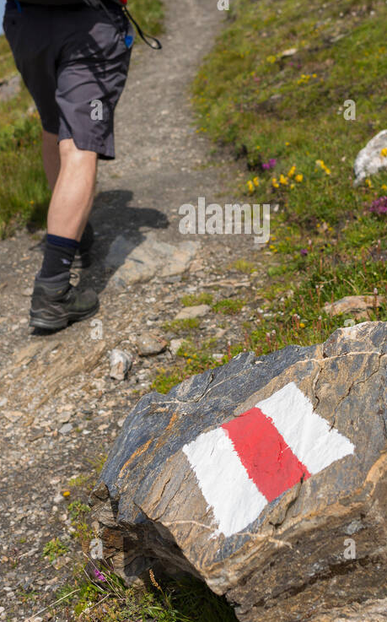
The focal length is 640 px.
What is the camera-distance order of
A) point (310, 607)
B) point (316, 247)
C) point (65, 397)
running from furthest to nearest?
point (316, 247) > point (65, 397) > point (310, 607)

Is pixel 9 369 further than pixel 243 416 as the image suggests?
Yes

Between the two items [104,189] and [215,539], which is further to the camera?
[104,189]

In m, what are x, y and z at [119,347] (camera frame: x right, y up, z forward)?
(-0.63, -0.30, 5.55)

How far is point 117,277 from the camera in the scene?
656cm

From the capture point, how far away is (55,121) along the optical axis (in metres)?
5.93

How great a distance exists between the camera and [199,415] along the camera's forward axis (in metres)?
3.42

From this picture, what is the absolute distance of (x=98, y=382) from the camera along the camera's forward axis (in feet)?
17.1

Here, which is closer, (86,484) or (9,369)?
(86,484)

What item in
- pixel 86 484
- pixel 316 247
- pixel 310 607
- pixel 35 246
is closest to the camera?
pixel 310 607

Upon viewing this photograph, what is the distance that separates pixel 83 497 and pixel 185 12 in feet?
68.3

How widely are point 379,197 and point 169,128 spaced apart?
246 inches

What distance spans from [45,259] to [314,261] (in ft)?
7.94

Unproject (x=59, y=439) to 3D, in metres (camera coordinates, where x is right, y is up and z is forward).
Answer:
(-0.97, -0.92, 4.76)

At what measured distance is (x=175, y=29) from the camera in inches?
770

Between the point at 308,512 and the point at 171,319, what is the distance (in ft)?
11.4

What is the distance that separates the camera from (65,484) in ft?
14.1

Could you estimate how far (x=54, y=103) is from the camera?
18.8 feet

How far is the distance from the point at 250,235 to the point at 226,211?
805mm

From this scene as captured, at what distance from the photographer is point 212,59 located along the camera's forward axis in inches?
595

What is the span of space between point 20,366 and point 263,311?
2.16 m

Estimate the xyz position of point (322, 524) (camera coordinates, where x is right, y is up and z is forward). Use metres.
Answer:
(0.50, -0.82, 2.52)

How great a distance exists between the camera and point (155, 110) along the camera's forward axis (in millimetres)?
12923
